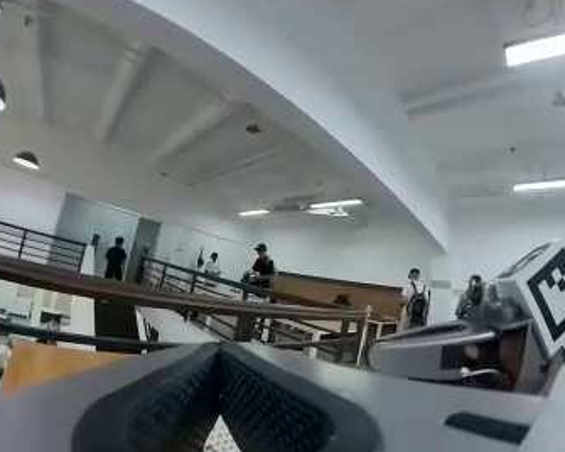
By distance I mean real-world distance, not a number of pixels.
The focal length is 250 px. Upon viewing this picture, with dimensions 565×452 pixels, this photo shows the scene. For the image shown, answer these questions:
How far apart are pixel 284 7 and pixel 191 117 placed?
10.419 feet

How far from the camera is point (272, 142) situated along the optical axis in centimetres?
466.2

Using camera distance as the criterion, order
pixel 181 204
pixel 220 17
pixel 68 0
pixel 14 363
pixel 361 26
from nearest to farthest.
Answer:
pixel 14 363 < pixel 68 0 < pixel 220 17 < pixel 361 26 < pixel 181 204

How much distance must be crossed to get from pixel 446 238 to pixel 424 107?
9.111 feet

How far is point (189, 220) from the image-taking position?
263.45 inches

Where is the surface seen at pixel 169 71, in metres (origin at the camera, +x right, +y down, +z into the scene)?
(-1.584, -2.349, 3.182)

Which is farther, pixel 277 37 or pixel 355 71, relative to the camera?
pixel 355 71

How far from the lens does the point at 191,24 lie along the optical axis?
39.37 inches

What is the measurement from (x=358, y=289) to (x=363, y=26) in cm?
496.9

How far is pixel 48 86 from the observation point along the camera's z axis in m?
3.11

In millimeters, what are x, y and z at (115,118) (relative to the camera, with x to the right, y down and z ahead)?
(-3415, -2317, 4334)

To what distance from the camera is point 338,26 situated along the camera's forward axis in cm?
219.8

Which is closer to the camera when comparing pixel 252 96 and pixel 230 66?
pixel 230 66

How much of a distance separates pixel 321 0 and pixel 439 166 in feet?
11.44

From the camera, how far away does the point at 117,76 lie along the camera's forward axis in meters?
3.22

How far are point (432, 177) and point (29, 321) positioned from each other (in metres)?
9.47

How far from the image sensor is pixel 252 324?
1.29m

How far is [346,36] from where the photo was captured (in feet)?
7.55

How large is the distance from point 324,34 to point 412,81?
152.0cm

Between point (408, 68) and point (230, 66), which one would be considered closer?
point (230, 66)

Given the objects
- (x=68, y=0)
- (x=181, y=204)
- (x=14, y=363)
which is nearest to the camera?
(x=14, y=363)

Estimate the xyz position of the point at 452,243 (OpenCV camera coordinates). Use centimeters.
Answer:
(355.4, 36.7, 509.4)

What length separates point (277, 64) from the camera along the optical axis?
57.37 inches
